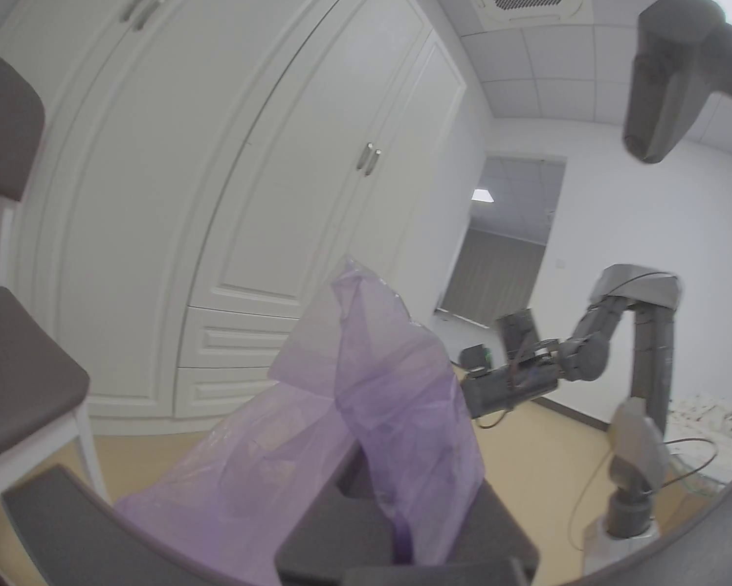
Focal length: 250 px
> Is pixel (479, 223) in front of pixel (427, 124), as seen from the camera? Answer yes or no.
No
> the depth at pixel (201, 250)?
2 ft
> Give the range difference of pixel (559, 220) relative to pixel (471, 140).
-1 ft
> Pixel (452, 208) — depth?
8 ft
